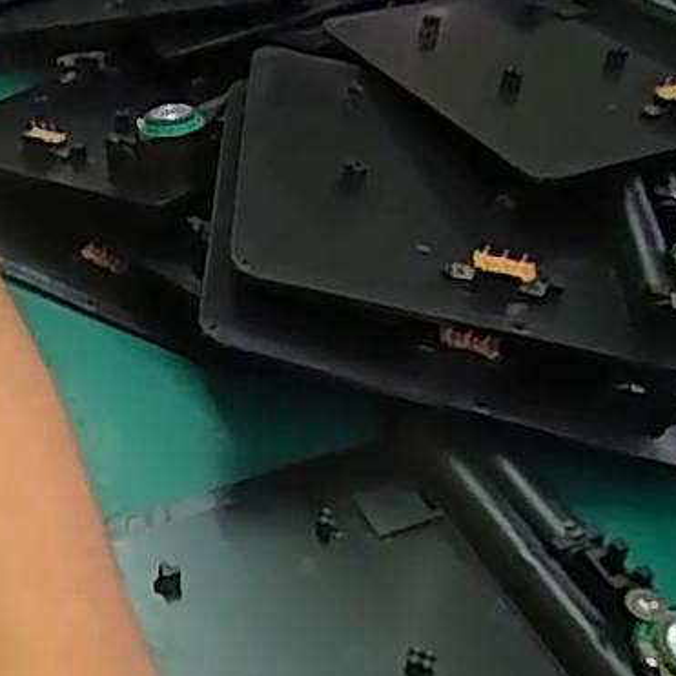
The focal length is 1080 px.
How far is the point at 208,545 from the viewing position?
0.861 ft

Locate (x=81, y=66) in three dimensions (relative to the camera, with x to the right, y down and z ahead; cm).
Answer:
(-11.0, -11.7, 44.7)

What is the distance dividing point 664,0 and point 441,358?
0.18 metres

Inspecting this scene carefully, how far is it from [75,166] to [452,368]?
0.14m

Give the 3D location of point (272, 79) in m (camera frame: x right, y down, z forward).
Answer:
(-0.020, -0.080, 0.328)

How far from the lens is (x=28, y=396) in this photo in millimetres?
227

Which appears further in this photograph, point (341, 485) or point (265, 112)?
point (265, 112)

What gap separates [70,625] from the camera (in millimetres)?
188

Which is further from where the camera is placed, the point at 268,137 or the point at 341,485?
the point at 268,137

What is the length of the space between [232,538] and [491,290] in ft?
0.29

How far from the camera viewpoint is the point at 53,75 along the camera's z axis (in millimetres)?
448

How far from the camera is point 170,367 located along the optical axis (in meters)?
0.32

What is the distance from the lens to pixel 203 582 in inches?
10.07

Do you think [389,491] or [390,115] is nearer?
[389,491]

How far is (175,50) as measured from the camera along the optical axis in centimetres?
39.7

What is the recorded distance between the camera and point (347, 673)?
243 mm

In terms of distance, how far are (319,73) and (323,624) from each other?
0.17 metres

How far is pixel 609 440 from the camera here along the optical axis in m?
0.29

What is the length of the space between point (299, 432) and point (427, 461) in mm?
35

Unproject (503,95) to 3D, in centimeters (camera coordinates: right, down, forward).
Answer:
(5.0, -7.5, 33.8)

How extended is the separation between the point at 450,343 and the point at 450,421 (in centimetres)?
2.5
